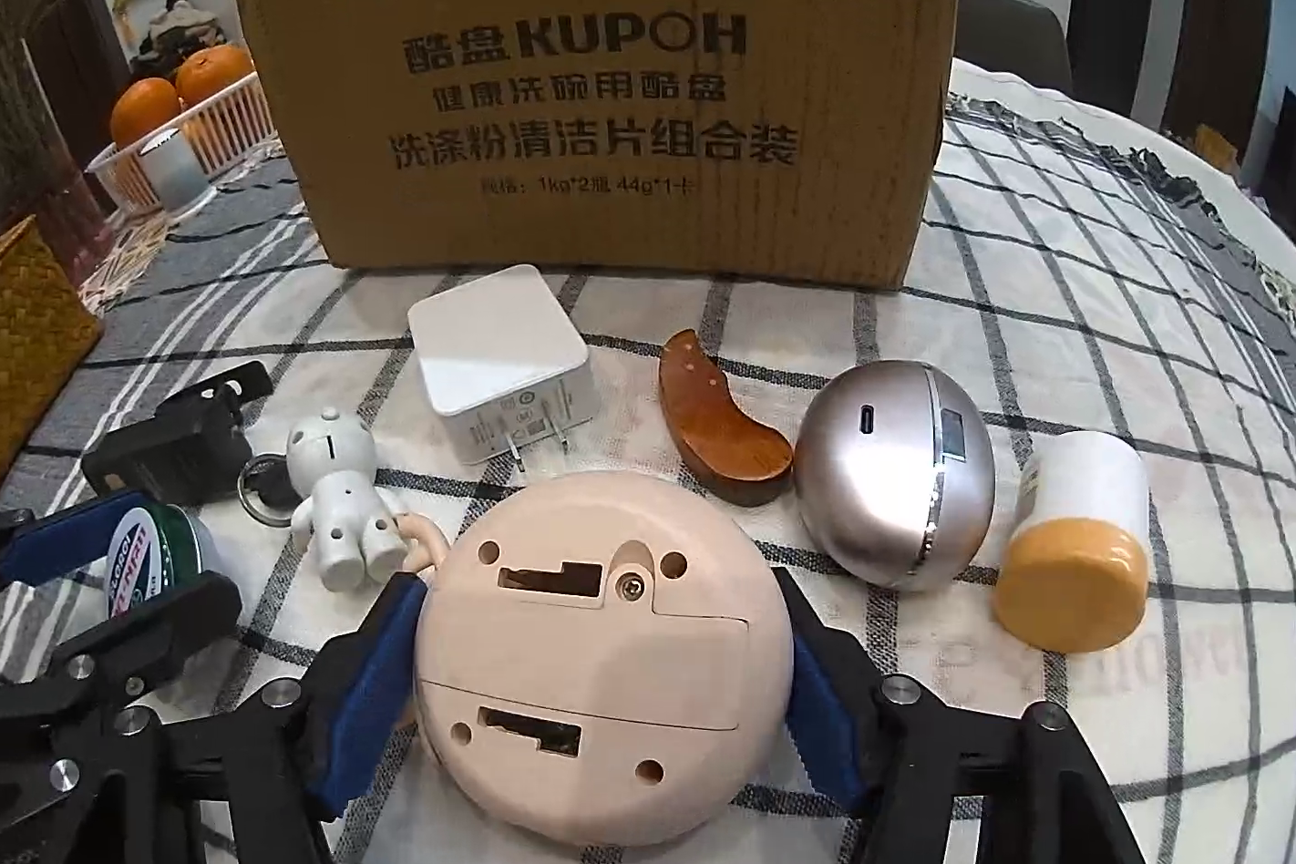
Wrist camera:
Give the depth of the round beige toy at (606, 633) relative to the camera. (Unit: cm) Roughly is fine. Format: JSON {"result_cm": 8}
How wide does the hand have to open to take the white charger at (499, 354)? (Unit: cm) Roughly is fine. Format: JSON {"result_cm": 4}
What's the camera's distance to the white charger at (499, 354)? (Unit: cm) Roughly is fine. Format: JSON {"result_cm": 15}
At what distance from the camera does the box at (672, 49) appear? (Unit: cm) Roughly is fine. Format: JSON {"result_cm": 13}
